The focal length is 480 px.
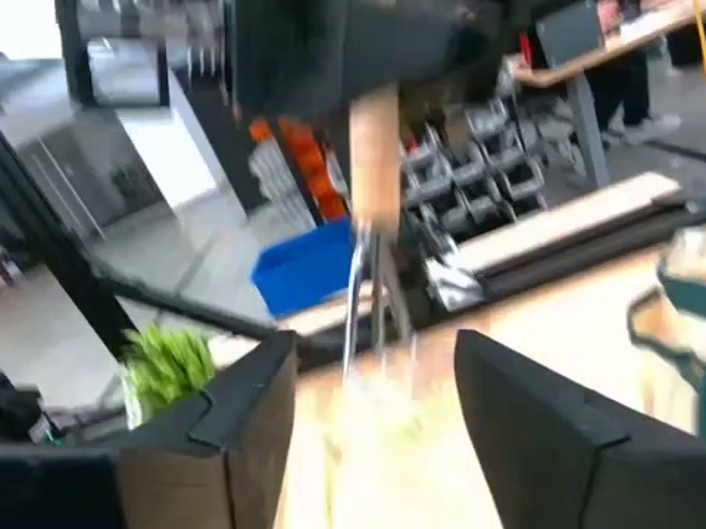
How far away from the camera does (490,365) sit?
87mm

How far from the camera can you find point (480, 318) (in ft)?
1.918

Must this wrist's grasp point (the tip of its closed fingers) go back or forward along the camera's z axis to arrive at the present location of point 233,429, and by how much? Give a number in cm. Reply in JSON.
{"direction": "back", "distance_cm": 4.8}

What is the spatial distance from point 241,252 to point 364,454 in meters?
3.505

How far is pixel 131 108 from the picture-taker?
6.45 inches

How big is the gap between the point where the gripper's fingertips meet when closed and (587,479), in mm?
55

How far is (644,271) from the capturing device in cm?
53.8

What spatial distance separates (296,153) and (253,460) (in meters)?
2.843

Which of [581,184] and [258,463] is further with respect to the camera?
[581,184]

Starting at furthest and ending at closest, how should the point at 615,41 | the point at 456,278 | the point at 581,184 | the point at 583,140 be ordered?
1. the point at 581,184
2. the point at 583,140
3. the point at 615,41
4. the point at 456,278

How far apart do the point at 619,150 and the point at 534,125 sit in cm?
100.1

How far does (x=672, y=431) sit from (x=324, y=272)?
2.524 meters

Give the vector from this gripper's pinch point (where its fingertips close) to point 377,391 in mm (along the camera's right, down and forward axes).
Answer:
(22, 125, 433)

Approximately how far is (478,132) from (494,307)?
177.4 centimetres

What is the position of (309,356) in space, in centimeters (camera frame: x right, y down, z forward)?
(-5.8, 12.0, 62.0)

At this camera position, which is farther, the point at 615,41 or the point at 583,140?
the point at 583,140

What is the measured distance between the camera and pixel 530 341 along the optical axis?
0.513 m

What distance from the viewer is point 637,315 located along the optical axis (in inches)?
12.41

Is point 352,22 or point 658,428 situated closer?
point 658,428

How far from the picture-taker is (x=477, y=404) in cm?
9.4

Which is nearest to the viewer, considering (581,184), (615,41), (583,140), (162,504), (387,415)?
(162,504)

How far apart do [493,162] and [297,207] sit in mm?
1311

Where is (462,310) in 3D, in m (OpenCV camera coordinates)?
(0.134, 0.057, 0.594)

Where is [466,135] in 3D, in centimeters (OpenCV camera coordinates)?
(51.7, -58.8, 221.0)

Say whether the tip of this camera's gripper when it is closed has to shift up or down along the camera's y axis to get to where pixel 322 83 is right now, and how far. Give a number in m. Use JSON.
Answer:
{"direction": "up", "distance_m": 0.076}

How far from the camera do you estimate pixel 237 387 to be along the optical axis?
0.244 feet

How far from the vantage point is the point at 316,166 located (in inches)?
111.86
